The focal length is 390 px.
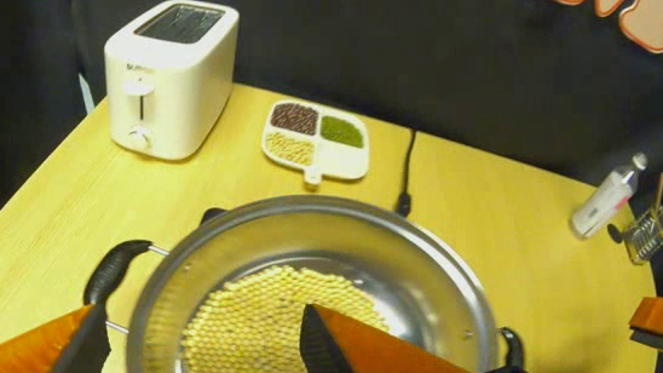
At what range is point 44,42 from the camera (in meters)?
0.470

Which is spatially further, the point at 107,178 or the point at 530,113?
the point at 530,113

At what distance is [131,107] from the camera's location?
1.273 ft

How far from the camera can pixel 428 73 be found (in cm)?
56.0

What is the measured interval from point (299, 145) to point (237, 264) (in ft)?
0.863

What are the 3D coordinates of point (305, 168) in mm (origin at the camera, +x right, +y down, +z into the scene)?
(-33, -26, 502)

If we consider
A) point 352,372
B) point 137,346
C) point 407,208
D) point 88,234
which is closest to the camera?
point 352,372

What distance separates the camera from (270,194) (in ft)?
1.538

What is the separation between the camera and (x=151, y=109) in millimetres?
390

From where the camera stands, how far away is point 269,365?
0.274m

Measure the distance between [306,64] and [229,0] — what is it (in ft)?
0.531

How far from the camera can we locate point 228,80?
0.515m

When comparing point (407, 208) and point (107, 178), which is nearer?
point (107, 178)

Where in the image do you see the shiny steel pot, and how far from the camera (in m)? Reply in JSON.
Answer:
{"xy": [270, 345], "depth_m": 0.285}

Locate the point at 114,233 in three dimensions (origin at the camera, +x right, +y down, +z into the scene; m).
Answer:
(-0.222, 0.061, 0.355)

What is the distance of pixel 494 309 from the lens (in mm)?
435

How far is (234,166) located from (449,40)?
0.369 meters

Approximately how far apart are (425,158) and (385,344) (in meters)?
0.513
